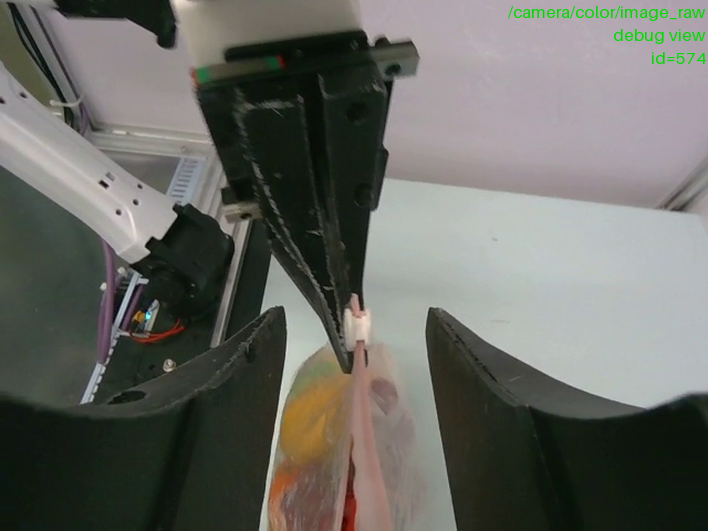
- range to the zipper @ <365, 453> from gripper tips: 6 cm.
